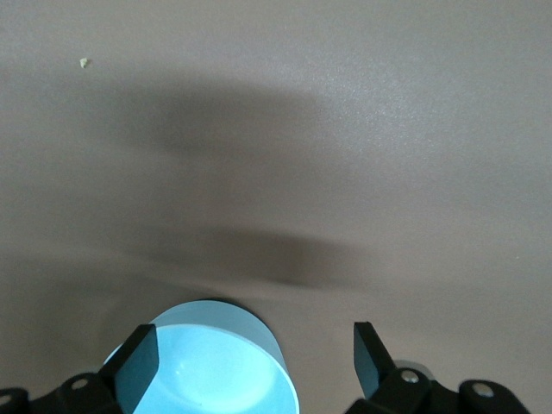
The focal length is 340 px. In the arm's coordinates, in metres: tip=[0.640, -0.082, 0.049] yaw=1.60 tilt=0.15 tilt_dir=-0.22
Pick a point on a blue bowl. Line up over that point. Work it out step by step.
Blue bowl: at (207, 366)
Spot straight below the gripper: (264, 276)
Gap right in the picture ≈ -0.042 m
Gap up in the picture ≈ -0.070 m
Picture right, in the arm's axes = (cos(yaw), sin(yaw)) = (cos(1.60), sin(1.60)) = (-0.029, 1.000)
Picture up, in the arm's axes = (-sin(yaw), cos(yaw)) = (-1.000, -0.029)
Move = gap right * picture right + gap up * picture up = -0.042 * (-0.029, 1.000) + (-0.070) * (-1.000, -0.029) = (0.071, -0.040) m
Target = tip + move = (0.640, -0.082) + (0.071, -0.040) = (0.711, -0.122) m
Length of the move = sqrt(0.071^2 + (-0.040)^2) = 0.081 m
Lined up to begin with (within 0.02 m)? 0.081 >= 0.02, so no
